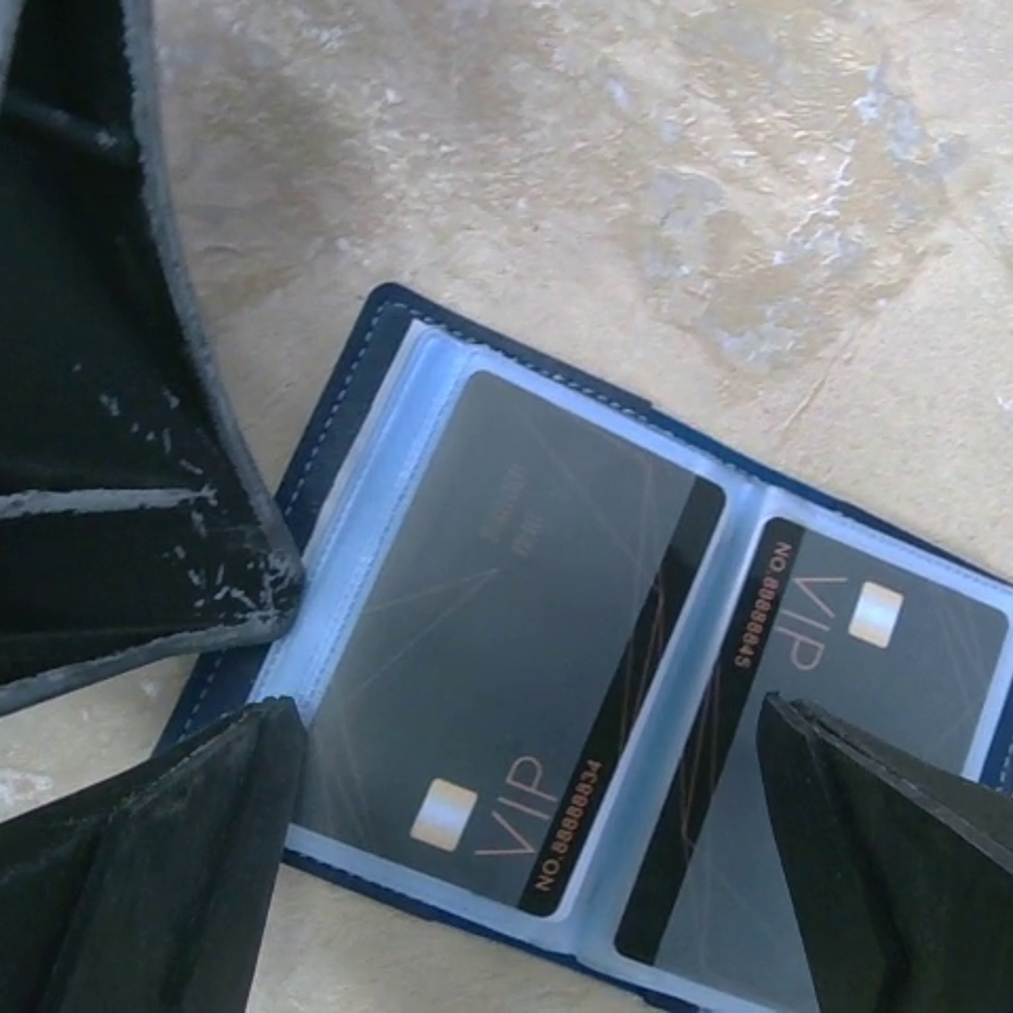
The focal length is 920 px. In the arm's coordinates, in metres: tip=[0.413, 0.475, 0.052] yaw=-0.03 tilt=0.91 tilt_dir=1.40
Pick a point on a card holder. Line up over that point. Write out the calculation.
Card holder: at (583, 579)
Going straight down, the gripper lands at: (517, 674)
Gap right in the picture ≈ 0.012 m
Gap up in the picture ≈ 0.017 m
Picture right, in the arm's axes = (cos(yaw), sin(yaw)) = (cos(-0.03), sin(-0.03)) = (1.000, -0.030)
Picture up, in the arm's axes = (-sin(yaw), cos(yaw)) = (0.030, 1.000)
Move = gap right × picture right + gap up × picture up = 0.012 × (1.000, -0.030) + 0.017 × (0.030, 1.000) = (0.013, 0.017) m
Goal = tip + move = (0.413, 0.475) + (0.013, 0.017) = (0.426, 0.492) m
Length of the move = √(0.013² + 0.017²) = 0.021 m
Lined up to begin with (within 0.02 m)? 0.021 ≥ 0.02, so no
